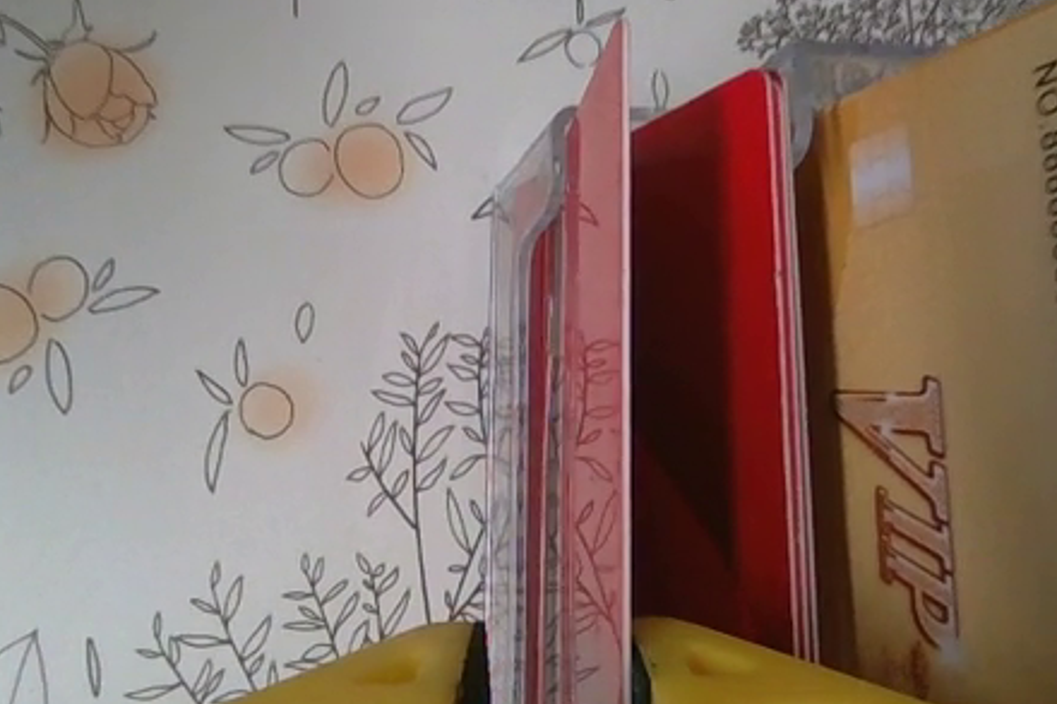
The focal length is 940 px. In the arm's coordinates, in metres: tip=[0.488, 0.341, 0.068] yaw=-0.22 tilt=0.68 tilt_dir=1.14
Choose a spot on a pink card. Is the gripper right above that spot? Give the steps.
Pink card: pixel (601, 332)
Going straight down, the gripper lands at: (554, 664)
Error right in the image ≈ 0.000 m
Error up in the image ≈ 0.029 m
Image right, in the arm's axes = (cos(yaw), sin(yaw)) = (cos(-0.22), sin(-0.22)) = (0.976, -0.218)
Image up, in the arm's axes = (-sin(yaw), cos(yaw)) = (0.218, 0.976)
Move = error right × image right + error up × image up = 0.000 × (0.976, -0.218) + 0.029 × (0.218, 0.976) = (0.006, 0.028) m
Target = tip + move = (0.488, 0.341) + (0.006, 0.028) = (0.494, 0.369) m
Distance to move = √(0.006² + 0.028²) = 0.029 m
Lined up (within 0.02 m)? 0.029 ≥ 0.02, so no
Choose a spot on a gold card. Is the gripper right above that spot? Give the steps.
Gold card: pixel (993, 452)
Going straight down, the gripper lands at: (554, 664)
Error right in the image ≈ 0.038 m
Error up in the image ≈ 0.019 m
Image right, in the arm's axes = (cos(yaw), sin(yaw)) = (cos(-0.22), sin(-0.22)) = (0.976, -0.218)
Image up, in the arm's axes = (-sin(yaw), cos(yaw)) = (0.218, 0.976)
Move = error right × image right + error up × image up = 0.038 × (0.976, -0.218) + 0.019 × (0.218, 0.976) = (0.041, 0.010) m
Target = tip + move = (0.488, 0.341) + (0.041, 0.010) = (0.529, 0.351) m
Distance to move = √(0.041² + 0.010²) = 0.042 m
Lined up (within 0.02 m)? 0.042 ≥ 0.02, so no
